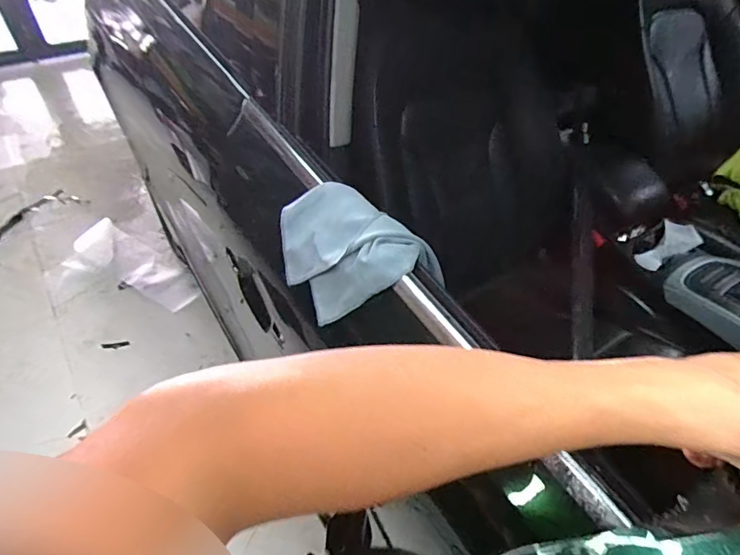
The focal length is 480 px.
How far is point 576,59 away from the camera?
1.113m

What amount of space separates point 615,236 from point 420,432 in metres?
1.131

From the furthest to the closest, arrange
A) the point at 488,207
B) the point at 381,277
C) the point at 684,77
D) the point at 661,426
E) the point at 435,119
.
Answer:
1. the point at 684,77
2. the point at 488,207
3. the point at 435,119
4. the point at 381,277
5. the point at 661,426

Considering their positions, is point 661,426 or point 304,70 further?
point 304,70

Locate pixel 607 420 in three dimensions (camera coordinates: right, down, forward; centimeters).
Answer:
(9.7, 5.9, 19.1)

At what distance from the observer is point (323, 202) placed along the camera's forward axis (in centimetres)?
56.4

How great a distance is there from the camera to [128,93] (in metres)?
1.359

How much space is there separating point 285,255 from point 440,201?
58.2 centimetres

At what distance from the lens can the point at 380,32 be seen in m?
0.880

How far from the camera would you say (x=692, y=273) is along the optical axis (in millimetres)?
1041

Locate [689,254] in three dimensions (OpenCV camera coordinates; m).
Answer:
(0.754, -0.053, 1.090)

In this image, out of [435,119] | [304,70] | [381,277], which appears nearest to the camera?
[381,277]

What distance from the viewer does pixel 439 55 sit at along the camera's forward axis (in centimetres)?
98.3

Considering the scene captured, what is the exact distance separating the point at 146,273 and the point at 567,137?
1.662 meters

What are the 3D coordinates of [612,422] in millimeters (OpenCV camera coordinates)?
(99, 60, 191)

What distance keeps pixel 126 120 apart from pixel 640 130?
1.375 meters

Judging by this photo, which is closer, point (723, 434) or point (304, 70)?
point (723, 434)

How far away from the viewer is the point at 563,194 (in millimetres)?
1190

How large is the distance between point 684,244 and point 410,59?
2.551 ft

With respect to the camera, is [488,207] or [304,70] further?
[488,207]

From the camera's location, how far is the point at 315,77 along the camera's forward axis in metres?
0.677

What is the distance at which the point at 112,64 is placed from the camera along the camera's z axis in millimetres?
1307

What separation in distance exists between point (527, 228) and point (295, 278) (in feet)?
2.618
